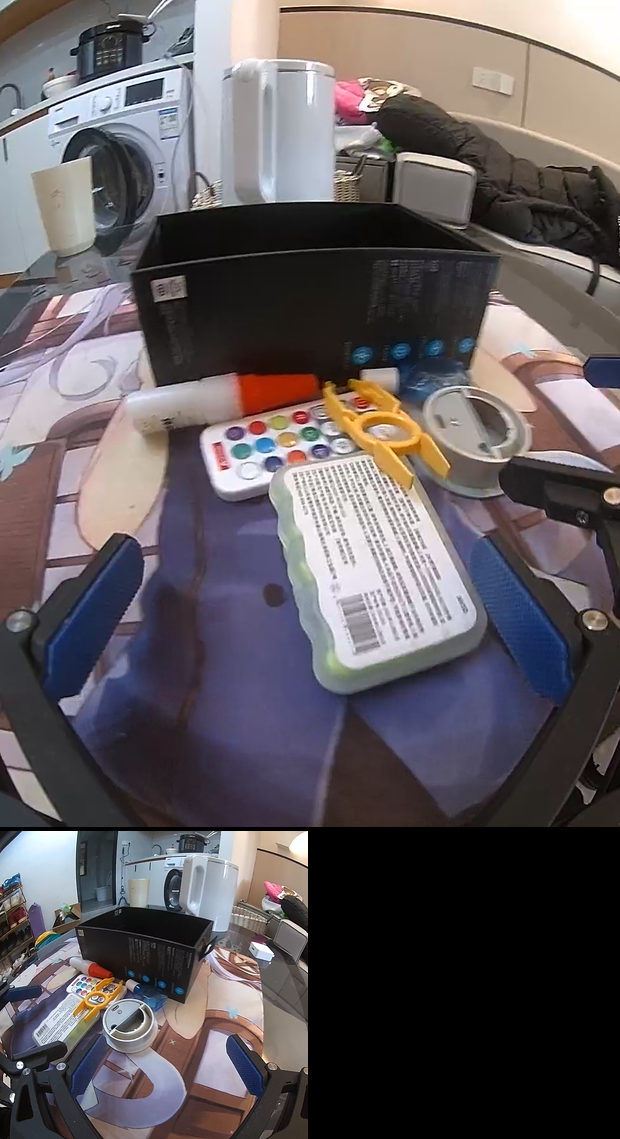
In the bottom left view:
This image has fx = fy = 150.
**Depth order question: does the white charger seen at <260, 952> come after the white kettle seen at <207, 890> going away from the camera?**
No.

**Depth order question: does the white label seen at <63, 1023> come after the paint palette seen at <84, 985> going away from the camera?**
No.

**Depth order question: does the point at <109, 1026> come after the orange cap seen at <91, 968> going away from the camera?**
No.

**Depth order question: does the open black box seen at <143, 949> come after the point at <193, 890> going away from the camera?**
No.

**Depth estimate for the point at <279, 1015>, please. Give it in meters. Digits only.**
0.15

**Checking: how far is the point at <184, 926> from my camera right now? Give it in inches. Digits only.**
9

